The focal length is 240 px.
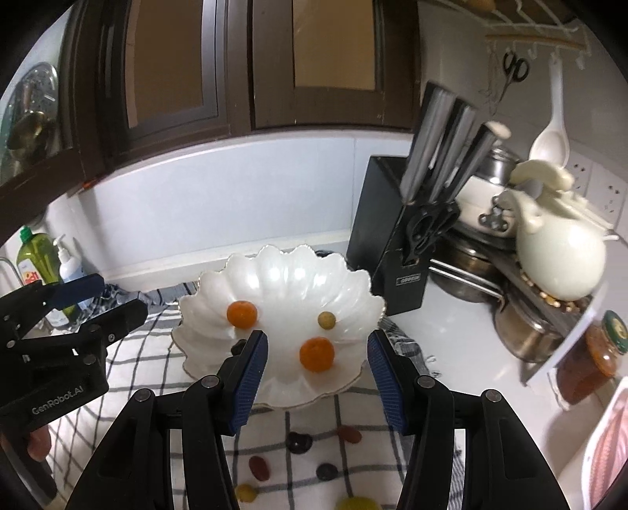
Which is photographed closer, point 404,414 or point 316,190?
point 404,414

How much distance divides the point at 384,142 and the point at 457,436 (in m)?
0.478

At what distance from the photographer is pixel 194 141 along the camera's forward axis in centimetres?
38.6

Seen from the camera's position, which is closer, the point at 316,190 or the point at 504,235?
the point at 504,235

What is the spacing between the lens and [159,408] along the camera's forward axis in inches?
2.36

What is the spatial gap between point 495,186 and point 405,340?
0.280 m

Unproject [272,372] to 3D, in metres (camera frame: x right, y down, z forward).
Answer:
(-0.060, 0.133, 0.293)

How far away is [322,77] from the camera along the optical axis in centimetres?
35.9

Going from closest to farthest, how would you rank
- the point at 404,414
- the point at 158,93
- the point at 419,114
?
the point at 404,414
the point at 419,114
the point at 158,93

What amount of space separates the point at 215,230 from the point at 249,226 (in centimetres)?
6.5

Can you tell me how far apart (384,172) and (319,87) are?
0.830ft

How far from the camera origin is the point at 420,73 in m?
0.358

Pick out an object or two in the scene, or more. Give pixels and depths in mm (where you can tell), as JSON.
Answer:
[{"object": "jar", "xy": [596, 352]}, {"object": "glossy scalloped white dish", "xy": [275, 270], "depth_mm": 413}, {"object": "black knife block", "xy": [393, 250], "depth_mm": 317}]

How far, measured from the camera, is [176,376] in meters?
0.281

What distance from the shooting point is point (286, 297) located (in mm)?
402

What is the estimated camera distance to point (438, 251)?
0.397 meters

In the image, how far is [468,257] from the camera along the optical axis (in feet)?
1.150

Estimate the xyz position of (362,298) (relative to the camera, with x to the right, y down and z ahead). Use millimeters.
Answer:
(64, 41, 343)
